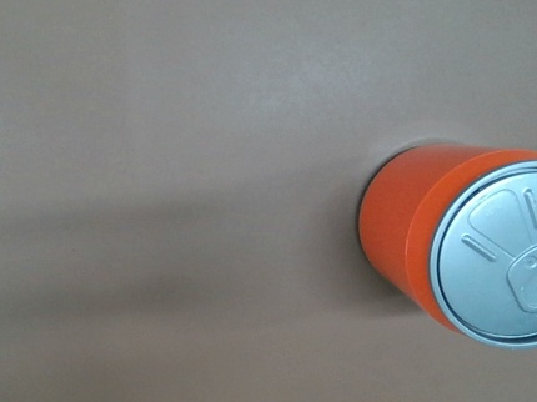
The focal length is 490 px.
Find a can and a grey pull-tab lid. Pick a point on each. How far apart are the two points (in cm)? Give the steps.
Can: at (497, 237), depth ≈ 40.2 cm
Grey pull-tab lid: at (525, 252), depth ≈ 40.4 cm
Difference across the image ≈ 2.8 cm
Depth difference = 40.4 − 40.2 = 0.2 cm
Total distance = √(difference across the image² + depth difference²) = √(2.8² + 0.2²) = 2.8 cm
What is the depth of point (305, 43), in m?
0.557
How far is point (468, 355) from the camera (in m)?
0.646
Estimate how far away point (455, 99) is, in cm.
56.8
